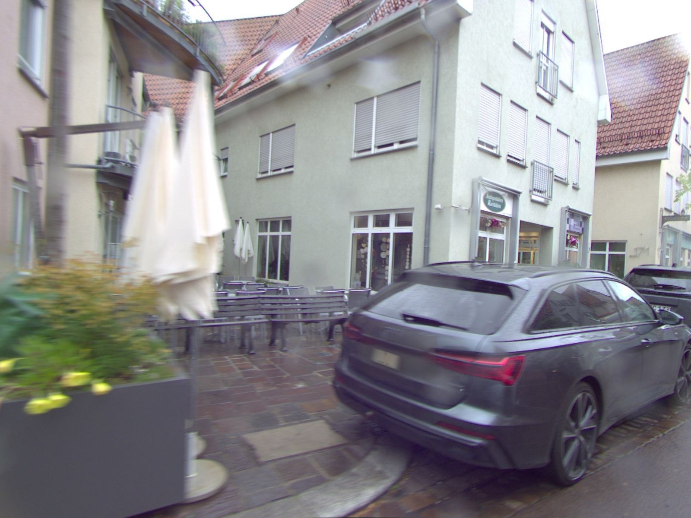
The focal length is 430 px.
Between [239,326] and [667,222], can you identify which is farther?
[667,222]

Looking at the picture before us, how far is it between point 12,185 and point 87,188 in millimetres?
1489

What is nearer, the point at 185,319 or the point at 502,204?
the point at 185,319

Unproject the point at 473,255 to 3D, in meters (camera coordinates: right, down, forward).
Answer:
(2.82, -0.07, 9.29)

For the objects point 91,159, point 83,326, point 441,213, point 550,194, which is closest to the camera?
point 83,326

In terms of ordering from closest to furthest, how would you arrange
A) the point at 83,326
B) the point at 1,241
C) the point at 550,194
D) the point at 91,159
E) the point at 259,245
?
the point at 83,326 → the point at 1,241 → the point at 91,159 → the point at 550,194 → the point at 259,245

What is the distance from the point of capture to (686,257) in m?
21.2

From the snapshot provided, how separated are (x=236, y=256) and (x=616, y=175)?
15.6m

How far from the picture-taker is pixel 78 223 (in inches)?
280

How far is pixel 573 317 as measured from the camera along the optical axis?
3150 mm

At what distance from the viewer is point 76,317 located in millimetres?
2273

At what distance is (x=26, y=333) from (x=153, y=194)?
40.6 inches

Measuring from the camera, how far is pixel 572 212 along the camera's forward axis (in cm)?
1285

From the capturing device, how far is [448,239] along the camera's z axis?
8.91 meters

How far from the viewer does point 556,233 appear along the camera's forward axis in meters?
12.6

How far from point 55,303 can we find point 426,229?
7.81 m

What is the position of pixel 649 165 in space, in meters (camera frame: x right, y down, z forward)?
(12.07, -3.54, 16.51)

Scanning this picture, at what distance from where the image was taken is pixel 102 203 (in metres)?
7.95

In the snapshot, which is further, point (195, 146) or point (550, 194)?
point (550, 194)

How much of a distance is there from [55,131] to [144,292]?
113cm

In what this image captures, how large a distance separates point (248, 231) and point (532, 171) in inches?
369

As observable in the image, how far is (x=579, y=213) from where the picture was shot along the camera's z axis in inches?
520

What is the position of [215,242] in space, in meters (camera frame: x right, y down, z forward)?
(-0.74, -0.09, 2.46)
